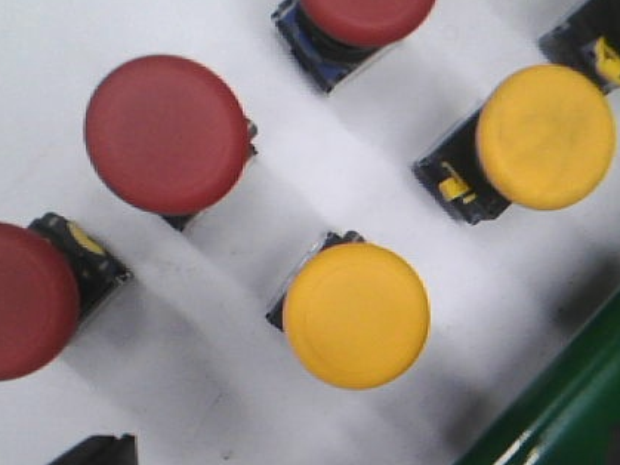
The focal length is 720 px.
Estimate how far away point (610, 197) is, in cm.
27.2
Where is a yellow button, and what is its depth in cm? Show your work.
Pixel: (357, 313)
Opposite edges: (306, 367), (407, 265)
Apparent span = √((407 − 306)² + (367 − 265)²) = 144 px
True span ≈ 3.7 cm
Distance = focal length × true span ÷ apparent span = 720 × 3.7 ÷ 144 = 18.5 cm
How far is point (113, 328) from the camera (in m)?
0.248
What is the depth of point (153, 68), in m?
0.173
